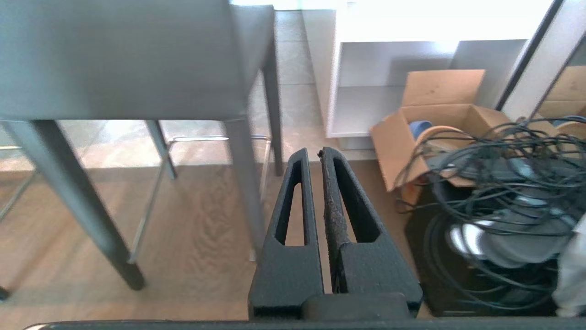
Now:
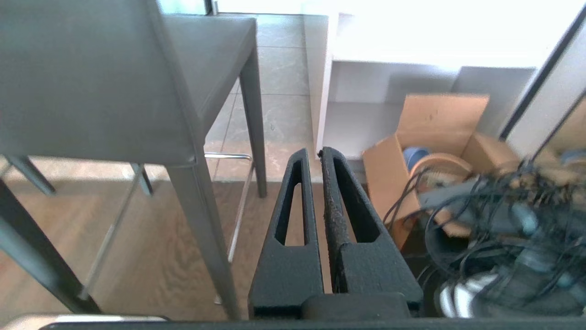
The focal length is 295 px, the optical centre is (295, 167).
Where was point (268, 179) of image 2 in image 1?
[283, 160]
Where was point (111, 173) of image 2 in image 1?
[136, 162]
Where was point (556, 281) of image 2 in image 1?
[549, 212]
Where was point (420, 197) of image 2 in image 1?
[427, 161]
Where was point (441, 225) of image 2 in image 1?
[448, 178]
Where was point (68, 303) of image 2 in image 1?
[119, 267]
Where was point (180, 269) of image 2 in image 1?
[210, 241]
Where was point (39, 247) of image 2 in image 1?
[98, 212]
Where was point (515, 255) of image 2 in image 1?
[515, 193]
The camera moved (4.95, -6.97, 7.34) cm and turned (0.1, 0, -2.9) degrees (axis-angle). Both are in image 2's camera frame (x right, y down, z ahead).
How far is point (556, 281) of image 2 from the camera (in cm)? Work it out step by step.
Same point in image 1: (549, 212)
Lens distortion: small
With the camera's turn undone = (549, 212) rotated by (-0.1, 0, 2.9) degrees = (546, 225)
Parallax in y = 225 − 281 = -56 px
Pixels from centre = 225 − 167 = 58 px
Depth = (focal length × move down − pixels from centre × move ahead) / parallax = (295 × (-6.97) − 58 × 7.34) / (-56) = (-2056.15 − 425.72) / (-56) = -2481.87 / (-56) = 44.3 cm
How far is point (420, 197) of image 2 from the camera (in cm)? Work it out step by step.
Same point in image 1: (427, 161)
Lens distortion: small
With the camera's turn undone = (427, 161) rotated by (-0.1, 0, 2.9) degrees = (427, 168)
Parallax in y = 168 − 197 = -29 px
Pixels from centre = 168 − 167 = 1 px
Depth = (focal length × move down − pixels from centre × move ahead) / parallax = (295 × (-6.97) − 1 × 7.34) / (-29) = (-2056.15 − 7.34) / (-29) = -2063.49 / (-29) = 71.2 cm
